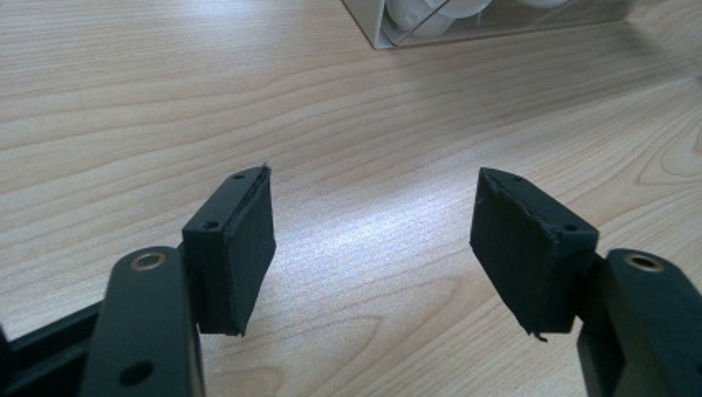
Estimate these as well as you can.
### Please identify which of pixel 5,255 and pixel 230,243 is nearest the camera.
Pixel 230,243

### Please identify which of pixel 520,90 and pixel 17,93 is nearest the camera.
Pixel 17,93

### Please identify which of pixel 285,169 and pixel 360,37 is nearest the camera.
Pixel 285,169

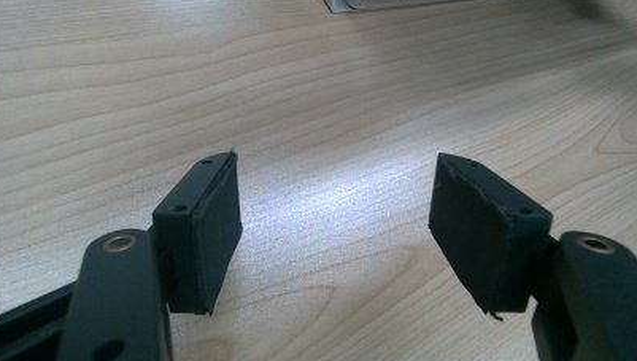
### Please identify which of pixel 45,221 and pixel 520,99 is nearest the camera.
Pixel 45,221

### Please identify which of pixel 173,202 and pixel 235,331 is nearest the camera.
Pixel 173,202

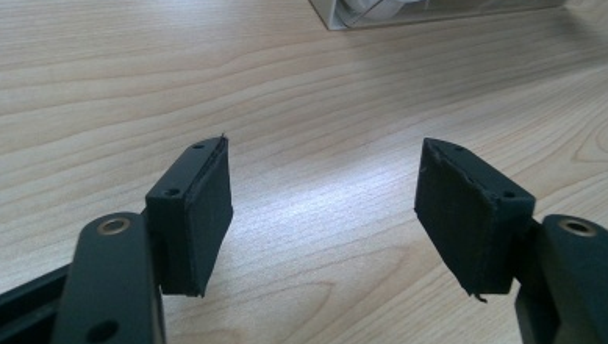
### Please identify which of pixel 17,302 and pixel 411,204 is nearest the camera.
Pixel 17,302

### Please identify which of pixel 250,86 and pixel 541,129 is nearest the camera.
Pixel 250,86

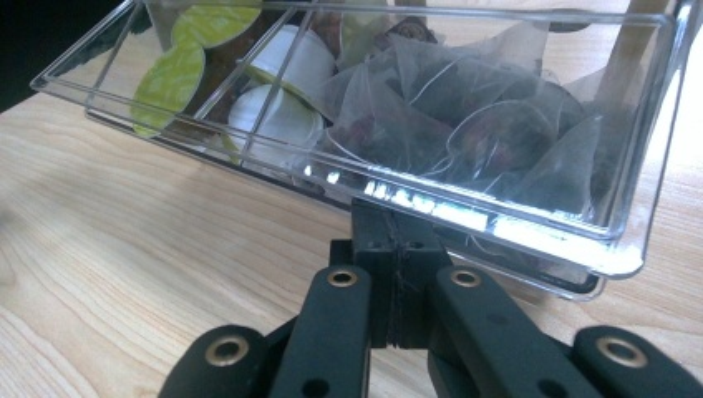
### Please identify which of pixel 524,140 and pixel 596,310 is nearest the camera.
Pixel 524,140

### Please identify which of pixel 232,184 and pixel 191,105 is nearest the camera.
Pixel 191,105

